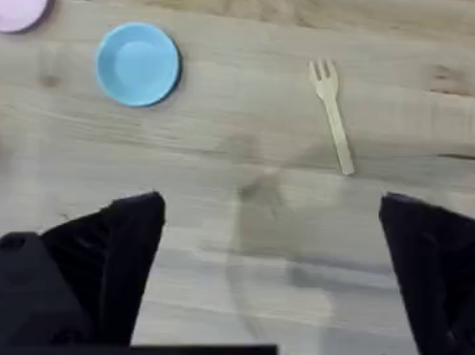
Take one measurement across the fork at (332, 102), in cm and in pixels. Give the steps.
Real size ≈ 11.3 cm
Edges: (318, 60), (355, 171)
Apparent size = √((355 − 318)² + (171 − 60)²) = 117 px
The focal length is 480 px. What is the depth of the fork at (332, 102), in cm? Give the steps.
Depth = focal length × real size / apparent size = 480 × 11.3 / 117 = 46.4 cm
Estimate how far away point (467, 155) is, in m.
0.46
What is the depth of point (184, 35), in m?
0.46
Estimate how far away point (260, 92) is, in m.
0.46
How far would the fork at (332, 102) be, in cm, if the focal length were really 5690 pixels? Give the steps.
Depth = focal length × real size / apparent size = 5690 × 11.3 / 117 = 549.5 cm
